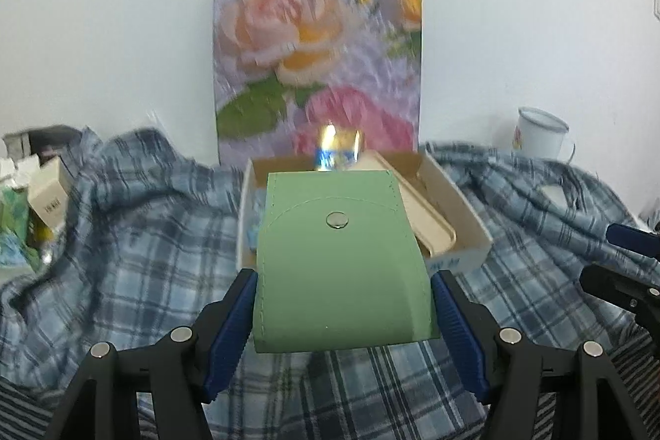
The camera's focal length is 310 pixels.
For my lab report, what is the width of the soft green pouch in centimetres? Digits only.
6.7
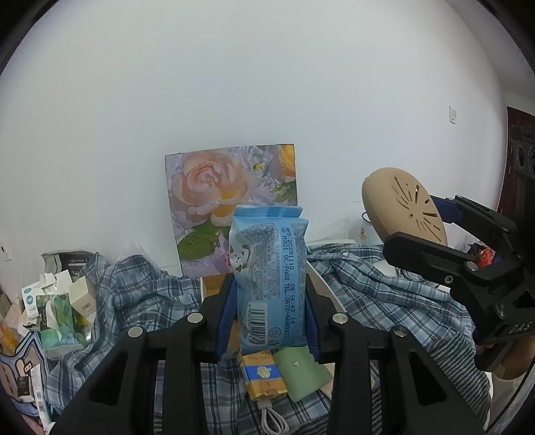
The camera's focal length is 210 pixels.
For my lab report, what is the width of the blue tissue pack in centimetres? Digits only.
3.4
